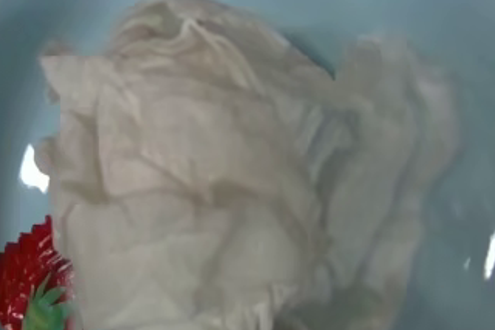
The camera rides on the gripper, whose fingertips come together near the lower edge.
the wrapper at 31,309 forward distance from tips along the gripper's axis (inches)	0.6
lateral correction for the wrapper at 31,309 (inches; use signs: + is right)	-1.6
